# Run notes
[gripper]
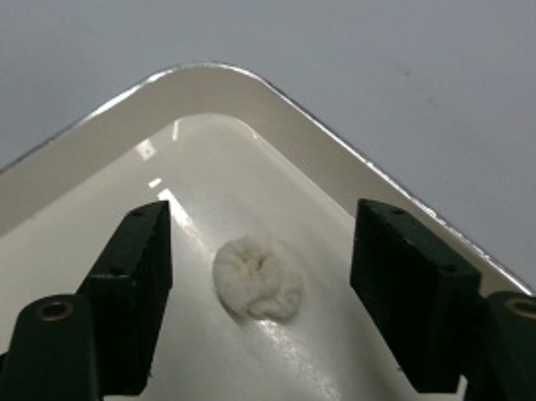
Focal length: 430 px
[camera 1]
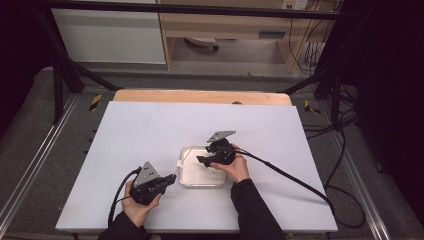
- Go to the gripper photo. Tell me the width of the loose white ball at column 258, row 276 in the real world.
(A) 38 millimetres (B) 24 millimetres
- (B)
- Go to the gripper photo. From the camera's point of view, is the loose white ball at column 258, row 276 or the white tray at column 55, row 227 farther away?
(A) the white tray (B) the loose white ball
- (A)
